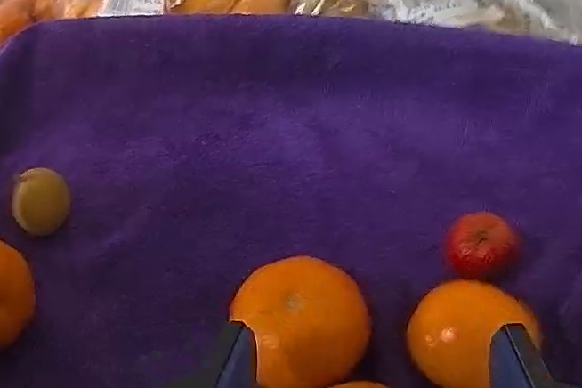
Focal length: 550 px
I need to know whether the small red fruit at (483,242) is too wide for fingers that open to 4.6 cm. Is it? No
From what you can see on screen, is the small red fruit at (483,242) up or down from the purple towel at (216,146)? Down
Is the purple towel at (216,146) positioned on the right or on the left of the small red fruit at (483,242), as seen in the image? Left
